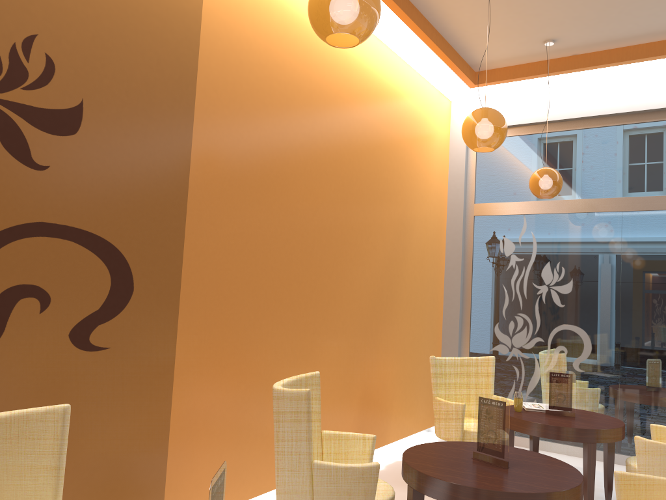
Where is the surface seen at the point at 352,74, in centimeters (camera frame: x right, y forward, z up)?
(16, 494, 150)

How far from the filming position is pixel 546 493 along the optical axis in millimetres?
2486

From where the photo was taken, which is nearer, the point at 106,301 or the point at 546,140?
the point at 106,301

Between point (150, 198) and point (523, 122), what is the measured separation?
15.2 feet

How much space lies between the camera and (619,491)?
2.85 meters

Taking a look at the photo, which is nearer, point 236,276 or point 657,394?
point 236,276

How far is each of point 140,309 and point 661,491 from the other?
2.78 m

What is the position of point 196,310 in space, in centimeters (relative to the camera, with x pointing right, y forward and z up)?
(-81, 343, -36)

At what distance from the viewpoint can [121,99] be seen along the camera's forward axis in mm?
2985

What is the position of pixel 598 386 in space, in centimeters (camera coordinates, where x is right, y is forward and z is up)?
(267, 580, -137)

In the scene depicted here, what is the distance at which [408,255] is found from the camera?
5884 mm

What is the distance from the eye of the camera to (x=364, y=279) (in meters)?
5.13

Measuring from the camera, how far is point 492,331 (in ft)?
21.1

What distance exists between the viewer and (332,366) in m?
4.69

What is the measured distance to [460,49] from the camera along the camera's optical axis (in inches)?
226

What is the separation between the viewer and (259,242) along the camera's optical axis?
12.9 ft

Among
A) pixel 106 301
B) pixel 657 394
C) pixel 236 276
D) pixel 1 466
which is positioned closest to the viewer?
pixel 1 466

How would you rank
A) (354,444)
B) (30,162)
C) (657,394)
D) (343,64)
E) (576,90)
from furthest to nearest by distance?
1. (576,90)
2. (657,394)
3. (343,64)
4. (354,444)
5. (30,162)

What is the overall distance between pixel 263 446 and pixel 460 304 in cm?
337

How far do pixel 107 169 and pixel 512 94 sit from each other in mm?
4959

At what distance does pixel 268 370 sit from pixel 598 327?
366 cm

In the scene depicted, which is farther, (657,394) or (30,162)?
(657,394)

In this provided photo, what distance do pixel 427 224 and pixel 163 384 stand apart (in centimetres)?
380
